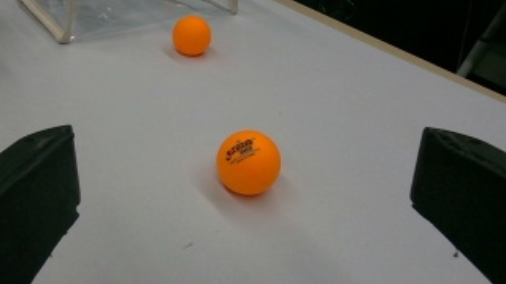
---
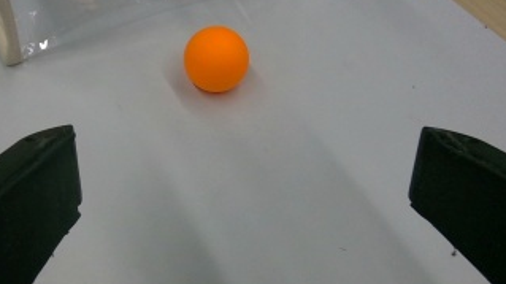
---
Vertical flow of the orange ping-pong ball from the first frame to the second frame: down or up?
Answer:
Up
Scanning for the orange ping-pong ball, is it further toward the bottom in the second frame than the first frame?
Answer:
No
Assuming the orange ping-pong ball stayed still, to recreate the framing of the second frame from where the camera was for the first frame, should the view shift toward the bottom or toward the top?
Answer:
Toward the bottom
